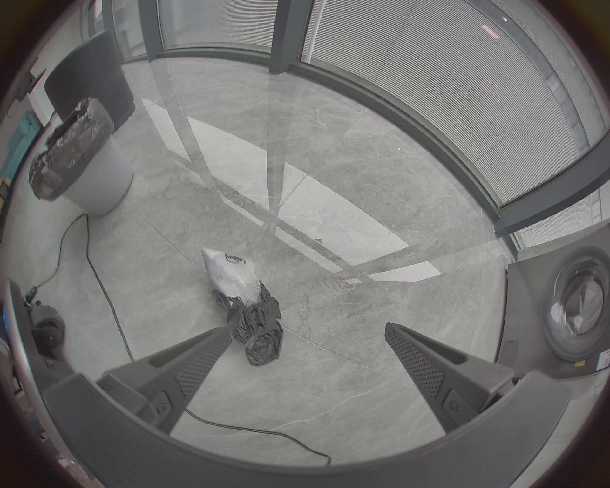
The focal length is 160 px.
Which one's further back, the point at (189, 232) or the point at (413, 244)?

The point at (413, 244).

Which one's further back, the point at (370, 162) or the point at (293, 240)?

The point at (370, 162).

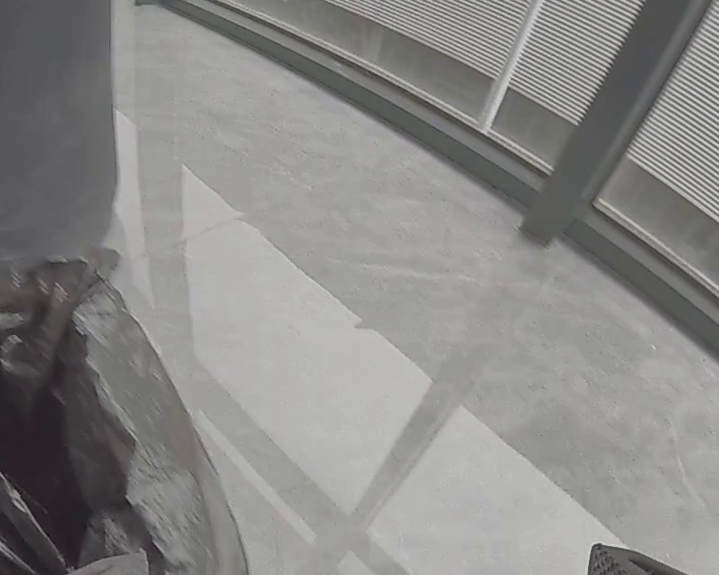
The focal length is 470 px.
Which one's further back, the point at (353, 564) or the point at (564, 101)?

The point at (564, 101).

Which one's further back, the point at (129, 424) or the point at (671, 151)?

The point at (671, 151).

